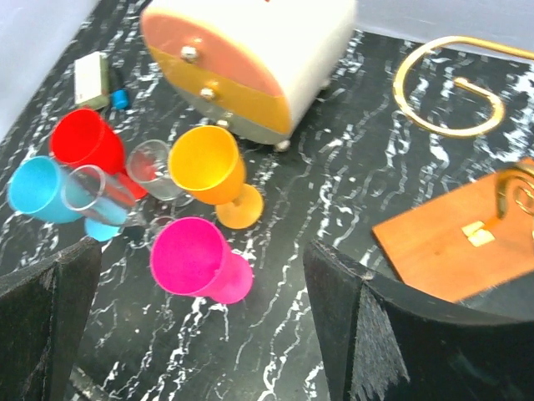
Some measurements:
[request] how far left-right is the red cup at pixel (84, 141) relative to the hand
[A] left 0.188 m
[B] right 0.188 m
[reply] [A] left 0.188 m
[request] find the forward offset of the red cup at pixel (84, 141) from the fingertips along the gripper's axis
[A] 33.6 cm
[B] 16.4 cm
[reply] [A] 33.6 cm
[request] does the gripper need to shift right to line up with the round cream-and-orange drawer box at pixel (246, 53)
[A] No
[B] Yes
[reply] [B] Yes
